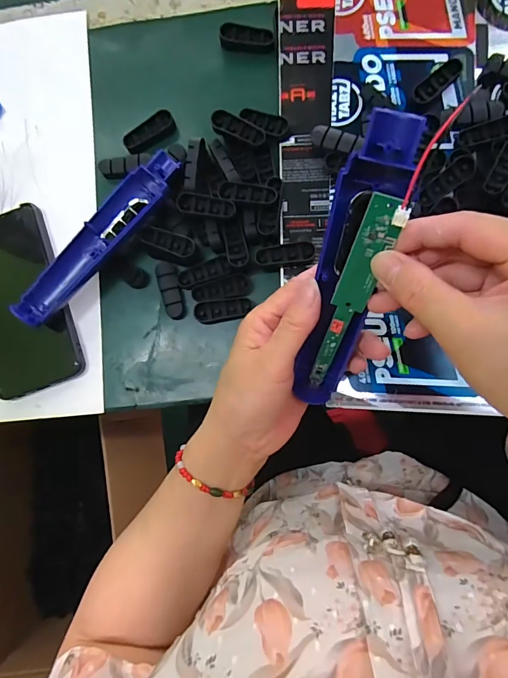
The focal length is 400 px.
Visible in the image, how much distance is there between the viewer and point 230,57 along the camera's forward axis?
0.364m

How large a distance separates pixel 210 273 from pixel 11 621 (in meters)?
0.967

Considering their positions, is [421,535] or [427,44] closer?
[421,535]

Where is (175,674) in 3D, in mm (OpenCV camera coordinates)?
(-38, 161, 192)

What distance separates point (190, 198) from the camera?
329 millimetres

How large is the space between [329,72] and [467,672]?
1.327ft

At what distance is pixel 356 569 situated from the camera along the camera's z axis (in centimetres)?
21.5

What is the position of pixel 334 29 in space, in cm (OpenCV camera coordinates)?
(6.9, -26.4, 34.2)

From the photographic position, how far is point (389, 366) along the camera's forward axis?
0.306 metres

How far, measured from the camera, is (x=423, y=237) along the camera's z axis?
0.625 feet

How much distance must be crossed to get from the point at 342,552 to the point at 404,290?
15.1cm

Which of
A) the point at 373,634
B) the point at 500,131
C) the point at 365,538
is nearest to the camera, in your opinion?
the point at 373,634

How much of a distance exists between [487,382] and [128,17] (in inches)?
17.06

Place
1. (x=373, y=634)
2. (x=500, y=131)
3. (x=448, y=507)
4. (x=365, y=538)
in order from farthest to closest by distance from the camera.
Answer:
1. (x=448, y=507)
2. (x=500, y=131)
3. (x=365, y=538)
4. (x=373, y=634)

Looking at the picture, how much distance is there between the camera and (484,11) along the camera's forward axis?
0.336 metres

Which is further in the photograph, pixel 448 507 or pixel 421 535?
pixel 448 507

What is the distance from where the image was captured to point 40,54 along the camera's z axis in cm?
36.9

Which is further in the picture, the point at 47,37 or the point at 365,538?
the point at 47,37

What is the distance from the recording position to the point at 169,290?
33.3 centimetres

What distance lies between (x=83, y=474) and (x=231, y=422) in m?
0.903

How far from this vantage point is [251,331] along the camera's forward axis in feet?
0.847

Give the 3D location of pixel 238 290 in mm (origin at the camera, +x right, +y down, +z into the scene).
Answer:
(-13, -40, 331)

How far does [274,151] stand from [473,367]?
24.4 cm
